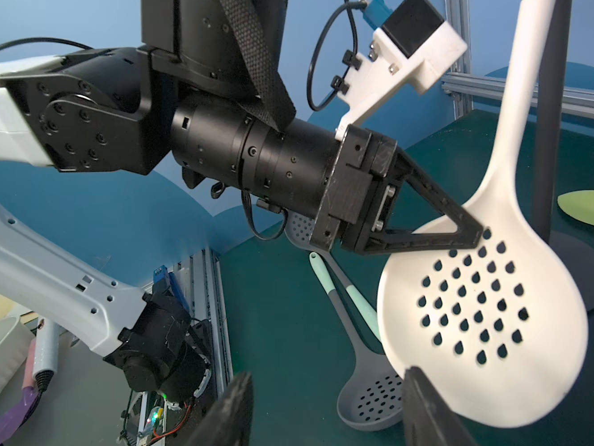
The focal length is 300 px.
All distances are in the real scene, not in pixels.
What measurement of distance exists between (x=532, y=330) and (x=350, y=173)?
13.3 cm

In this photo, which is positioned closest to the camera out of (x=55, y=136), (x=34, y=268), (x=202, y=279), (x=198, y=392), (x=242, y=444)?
(x=242, y=444)

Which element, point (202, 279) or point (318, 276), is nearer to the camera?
point (318, 276)

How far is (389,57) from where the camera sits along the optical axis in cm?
17.7

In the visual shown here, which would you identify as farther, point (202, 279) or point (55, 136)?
point (202, 279)

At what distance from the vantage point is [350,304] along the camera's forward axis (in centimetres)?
45.4

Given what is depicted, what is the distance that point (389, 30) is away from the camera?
0.172 m

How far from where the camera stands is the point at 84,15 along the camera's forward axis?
0.494 m

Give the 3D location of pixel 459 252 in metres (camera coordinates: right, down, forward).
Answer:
(0.108, 0.018, 0.190)

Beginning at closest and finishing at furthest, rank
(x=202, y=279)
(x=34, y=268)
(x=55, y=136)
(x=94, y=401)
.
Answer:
1. (x=55, y=136)
2. (x=34, y=268)
3. (x=94, y=401)
4. (x=202, y=279)

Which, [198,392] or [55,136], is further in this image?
[198,392]

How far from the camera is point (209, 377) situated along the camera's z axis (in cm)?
44.3

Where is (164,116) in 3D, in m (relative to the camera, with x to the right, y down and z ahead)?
(-0.077, -0.059, 0.183)

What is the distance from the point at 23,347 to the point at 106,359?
456 mm

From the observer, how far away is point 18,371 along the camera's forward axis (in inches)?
25.03

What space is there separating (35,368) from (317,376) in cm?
52.5

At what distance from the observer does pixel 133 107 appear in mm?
177

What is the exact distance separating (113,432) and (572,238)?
2.264 ft

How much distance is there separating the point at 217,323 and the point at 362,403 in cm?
29.1

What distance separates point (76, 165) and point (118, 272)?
0.578 meters

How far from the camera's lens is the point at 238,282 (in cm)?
59.5

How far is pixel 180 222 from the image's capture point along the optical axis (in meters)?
0.681

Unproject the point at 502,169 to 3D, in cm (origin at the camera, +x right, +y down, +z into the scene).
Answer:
(13.0, -3.1, 18.0)
